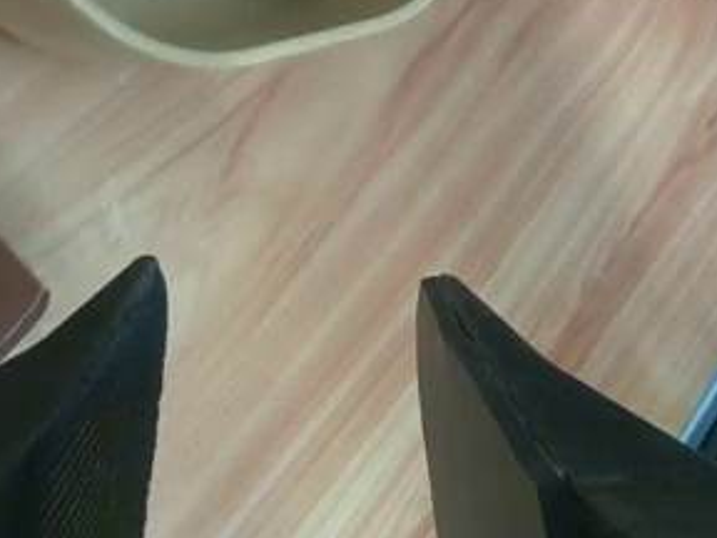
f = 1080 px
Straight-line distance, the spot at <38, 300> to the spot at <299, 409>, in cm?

7.8 centimeters

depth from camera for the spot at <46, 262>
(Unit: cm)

19.5 centimeters from the camera.

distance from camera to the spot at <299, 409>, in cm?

Looks like 24.3 centimeters.

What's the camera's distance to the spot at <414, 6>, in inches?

7.6 inches, roughly.

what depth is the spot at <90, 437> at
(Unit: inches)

The depth is 3.8 inches.

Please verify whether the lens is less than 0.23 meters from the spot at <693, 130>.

no

